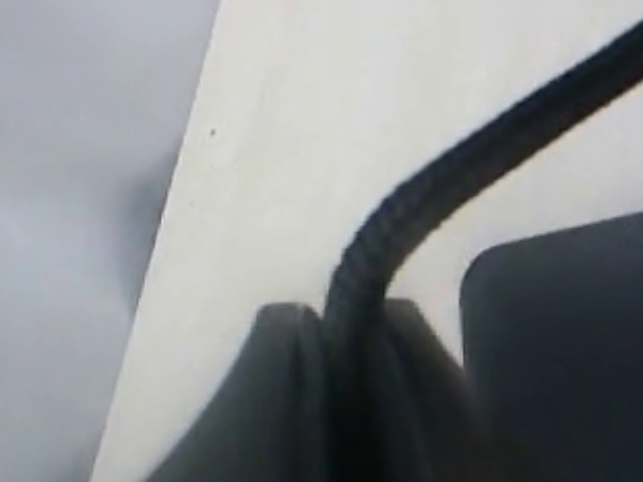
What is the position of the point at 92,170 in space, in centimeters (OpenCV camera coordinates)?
(-9.9, -3.1, 44.1)

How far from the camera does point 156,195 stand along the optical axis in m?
0.466

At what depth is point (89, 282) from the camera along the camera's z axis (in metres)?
0.446

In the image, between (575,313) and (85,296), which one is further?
(85,296)

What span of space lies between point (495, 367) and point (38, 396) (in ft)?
0.811

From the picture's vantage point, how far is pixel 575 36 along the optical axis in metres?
0.335

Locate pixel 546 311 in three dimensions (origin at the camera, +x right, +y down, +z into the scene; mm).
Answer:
(53, 16, 242)

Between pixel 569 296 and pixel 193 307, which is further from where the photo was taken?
pixel 193 307

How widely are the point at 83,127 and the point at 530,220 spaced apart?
204 mm

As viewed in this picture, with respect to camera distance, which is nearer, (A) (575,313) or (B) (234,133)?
(A) (575,313)

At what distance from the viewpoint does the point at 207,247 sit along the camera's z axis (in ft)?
1.439

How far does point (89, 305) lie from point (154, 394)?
48 mm

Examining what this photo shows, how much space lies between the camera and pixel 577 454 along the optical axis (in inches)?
9.03

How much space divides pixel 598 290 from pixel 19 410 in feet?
0.902

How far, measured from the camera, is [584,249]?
0.240 meters

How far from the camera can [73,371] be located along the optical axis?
444mm

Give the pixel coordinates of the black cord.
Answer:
(548, 106)

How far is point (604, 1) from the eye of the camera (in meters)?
0.331
